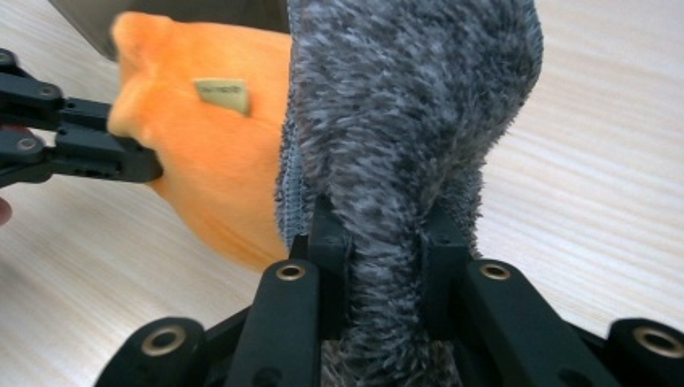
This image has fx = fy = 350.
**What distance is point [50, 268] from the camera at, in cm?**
Looking through the camera, point [50, 268] is about 22.0 centimetres away.

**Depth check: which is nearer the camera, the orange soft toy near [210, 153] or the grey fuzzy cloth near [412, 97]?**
Of the orange soft toy near [210, 153] and the grey fuzzy cloth near [412, 97], the camera is closer to the grey fuzzy cloth.

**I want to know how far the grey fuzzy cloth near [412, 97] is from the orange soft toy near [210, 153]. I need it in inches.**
The estimated distance from the orange soft toy near [210, 153] to the grey fuzzy cloth near [412, 97] is 3.4 inches.

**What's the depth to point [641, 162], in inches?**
In this image, the depth of point [641, 162] is roughly 9.1 inches.

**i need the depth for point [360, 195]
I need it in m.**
Looking through the camera, point [360, 195] is about 0.077 metres away.

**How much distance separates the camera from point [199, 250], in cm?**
From the viewpoint of this photo, point [199, 250] is 21.9 centimetres away.

